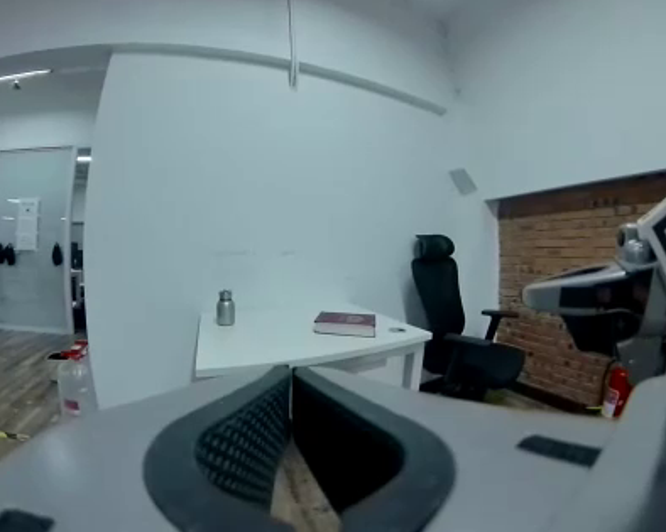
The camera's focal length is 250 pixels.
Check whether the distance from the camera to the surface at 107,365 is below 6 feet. Yes.
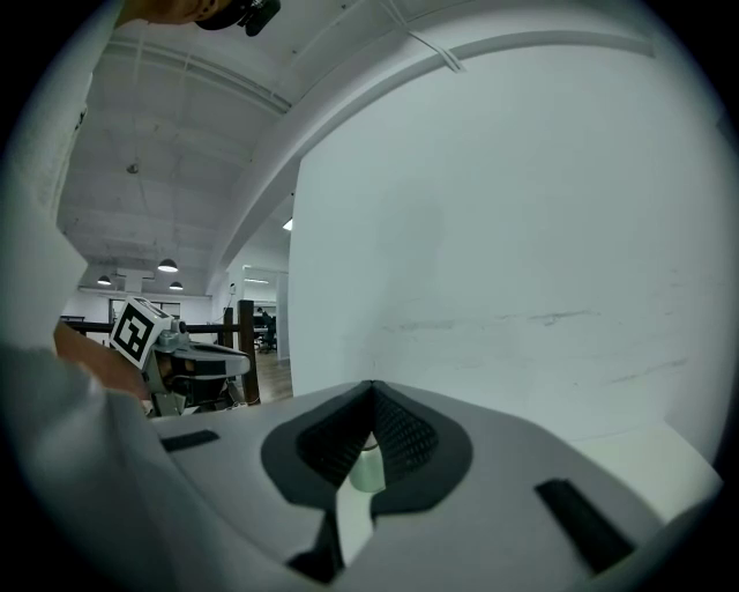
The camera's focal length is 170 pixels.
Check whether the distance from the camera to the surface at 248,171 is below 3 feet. No.
